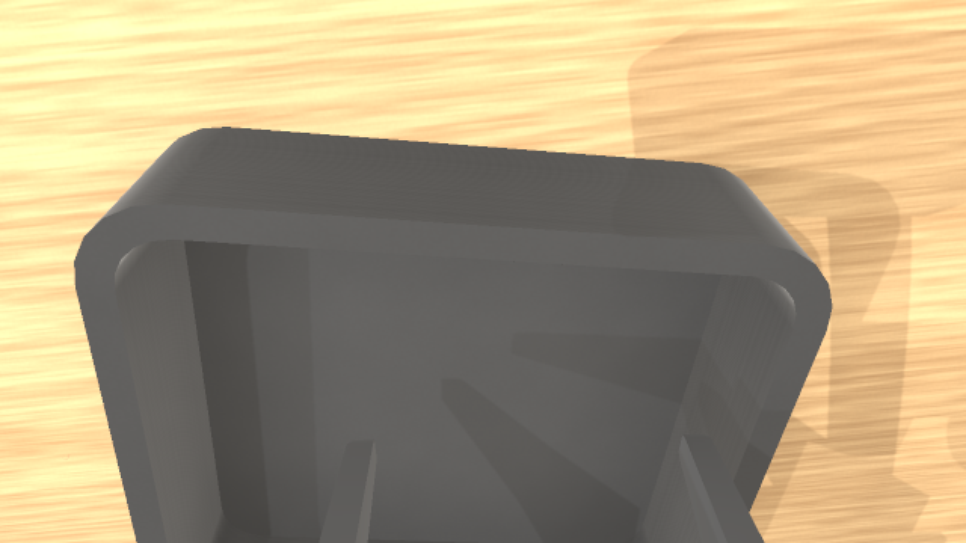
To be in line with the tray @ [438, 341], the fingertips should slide 0.019 m left.
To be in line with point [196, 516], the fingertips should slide 0.081 m left.
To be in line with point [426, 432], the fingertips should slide 0.023 m left.
